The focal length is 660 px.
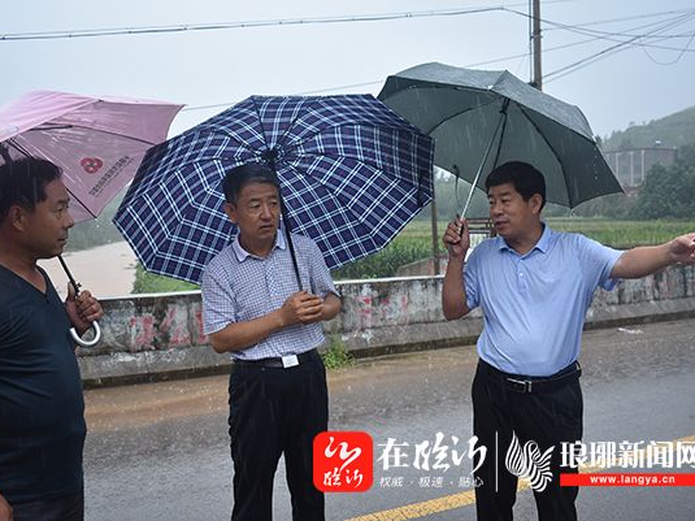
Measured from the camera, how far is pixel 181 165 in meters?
2.76

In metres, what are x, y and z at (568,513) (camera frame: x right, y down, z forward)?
(0.89, 1.02, 2.68)

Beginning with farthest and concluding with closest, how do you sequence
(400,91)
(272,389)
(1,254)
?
(400,91)
(272,389)
(1,254)

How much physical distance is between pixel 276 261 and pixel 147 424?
3.43m

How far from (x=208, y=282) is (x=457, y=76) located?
1286 millimetres

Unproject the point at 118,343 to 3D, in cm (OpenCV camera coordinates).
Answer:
(-235, 85, 679)

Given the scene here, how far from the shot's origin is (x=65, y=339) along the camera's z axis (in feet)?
7.08

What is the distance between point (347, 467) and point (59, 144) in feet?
7.43

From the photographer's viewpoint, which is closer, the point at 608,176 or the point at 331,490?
the point at 608,176

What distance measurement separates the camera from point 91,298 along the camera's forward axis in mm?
2406

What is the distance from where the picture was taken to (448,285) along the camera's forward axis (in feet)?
9.40

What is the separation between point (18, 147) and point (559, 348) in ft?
7.45

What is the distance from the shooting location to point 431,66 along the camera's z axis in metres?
2.87

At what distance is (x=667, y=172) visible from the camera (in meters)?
41.4

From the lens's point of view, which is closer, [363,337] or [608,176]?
[608,176]

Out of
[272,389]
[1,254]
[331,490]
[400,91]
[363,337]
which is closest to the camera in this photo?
[1,254]

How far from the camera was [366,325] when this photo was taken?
25.8ft

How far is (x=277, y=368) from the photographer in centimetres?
256

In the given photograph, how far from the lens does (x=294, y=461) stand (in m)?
2.69

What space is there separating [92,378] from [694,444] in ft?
17.4

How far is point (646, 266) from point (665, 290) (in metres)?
8.29

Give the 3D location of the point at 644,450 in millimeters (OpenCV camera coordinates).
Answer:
(2035, 1298, 4573)

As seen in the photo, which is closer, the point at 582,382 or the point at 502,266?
the point at 502,266
